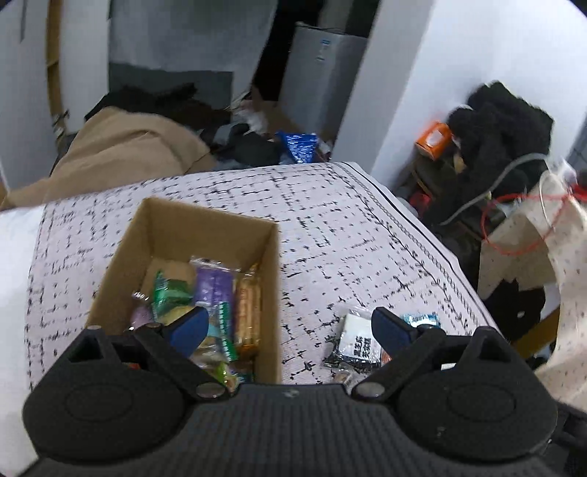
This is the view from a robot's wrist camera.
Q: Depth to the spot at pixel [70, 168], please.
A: 47.6 centimetres
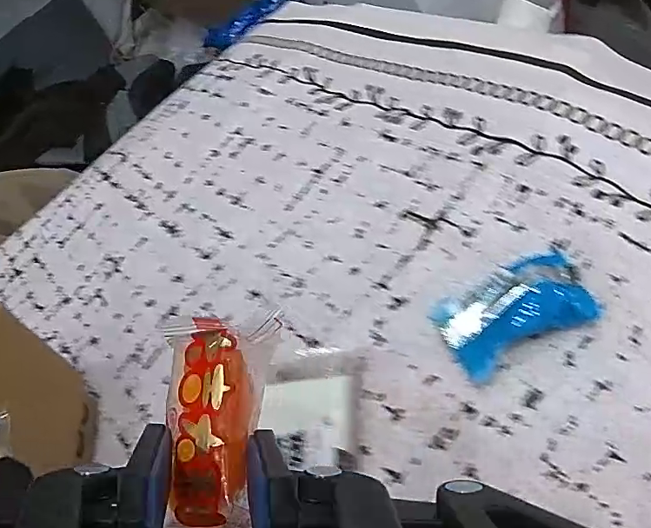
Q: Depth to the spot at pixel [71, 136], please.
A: 139.6 centimetres
